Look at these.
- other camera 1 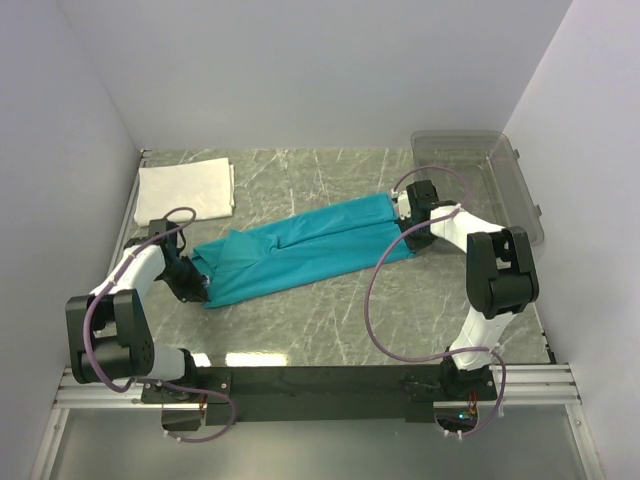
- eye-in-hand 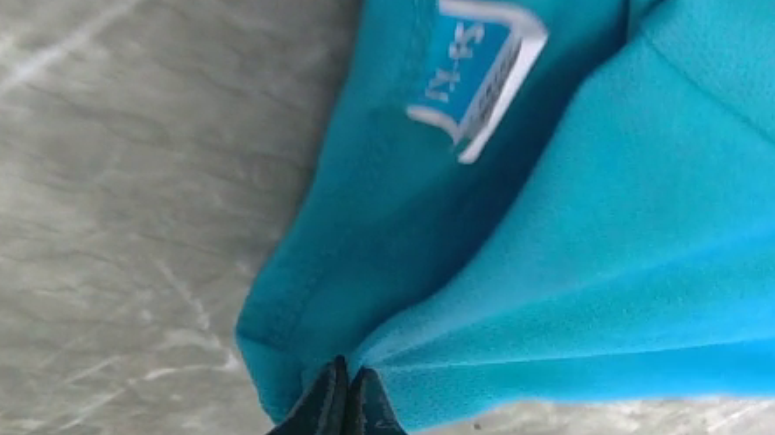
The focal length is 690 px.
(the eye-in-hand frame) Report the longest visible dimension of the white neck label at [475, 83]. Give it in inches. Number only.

1.0

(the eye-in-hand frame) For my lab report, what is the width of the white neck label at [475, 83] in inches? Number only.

0.7

